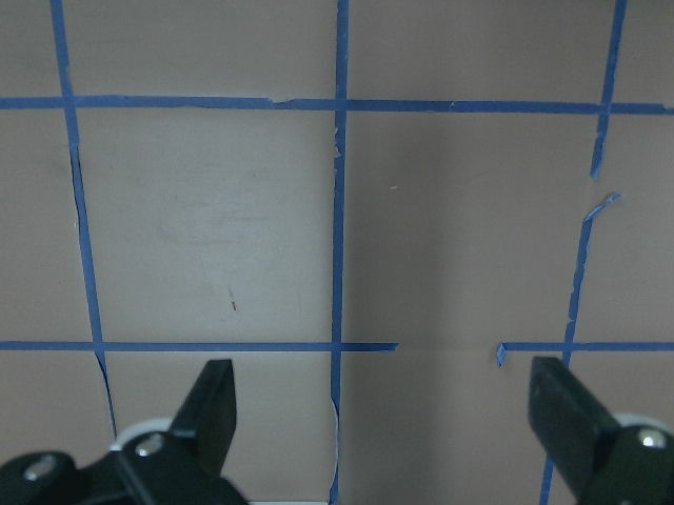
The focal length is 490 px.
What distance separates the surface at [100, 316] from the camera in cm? 48.4 cm
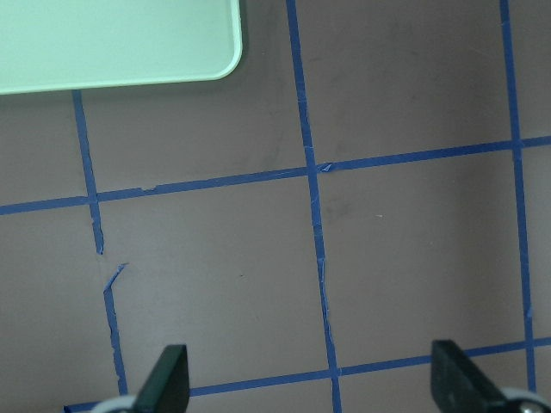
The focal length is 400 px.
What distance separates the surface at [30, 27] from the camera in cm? 41.9 cm
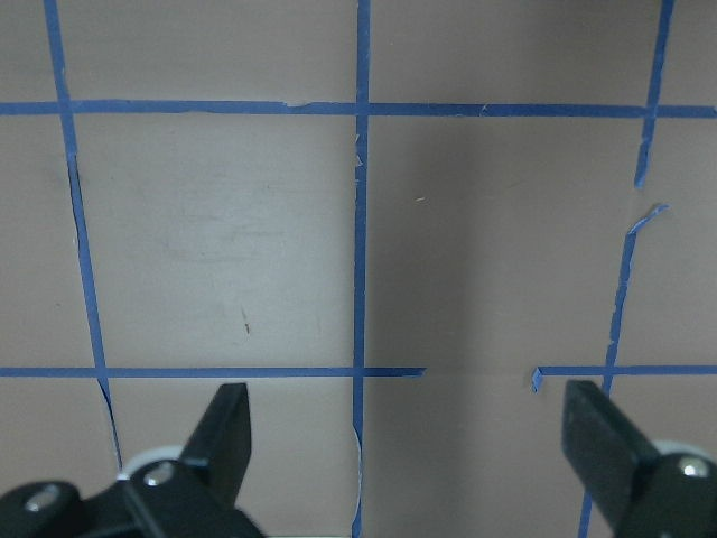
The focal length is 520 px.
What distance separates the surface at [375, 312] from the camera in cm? 47.5 cm
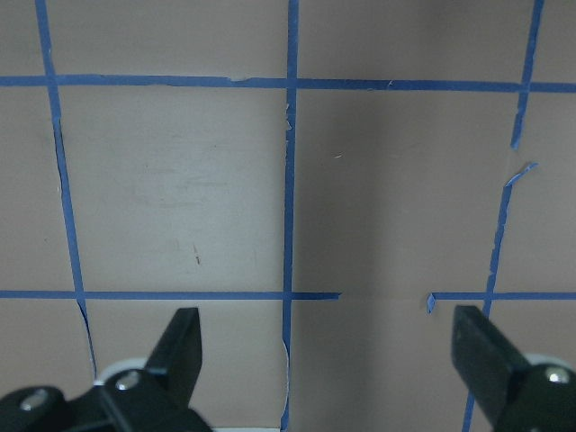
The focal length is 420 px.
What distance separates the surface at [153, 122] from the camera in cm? 42.7 cm
